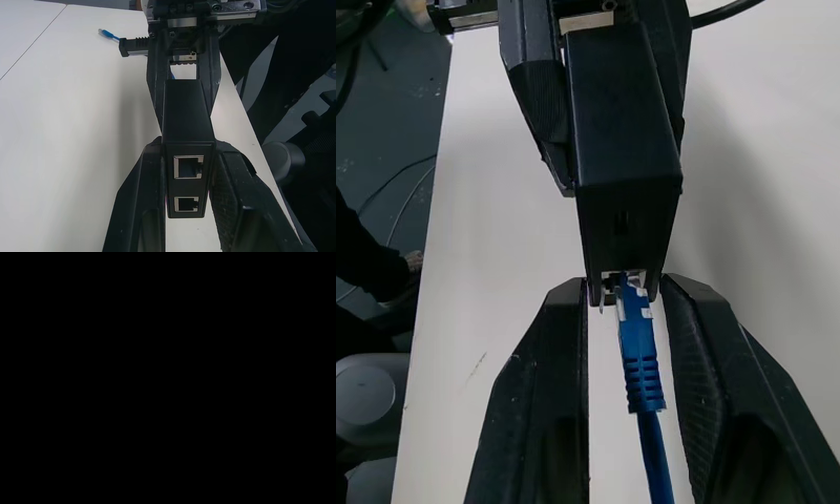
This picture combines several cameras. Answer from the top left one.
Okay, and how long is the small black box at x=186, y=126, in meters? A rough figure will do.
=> 0.07 m
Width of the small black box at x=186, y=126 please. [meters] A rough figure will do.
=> 0.02 m
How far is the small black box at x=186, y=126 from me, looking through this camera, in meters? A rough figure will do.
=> 0.08 m
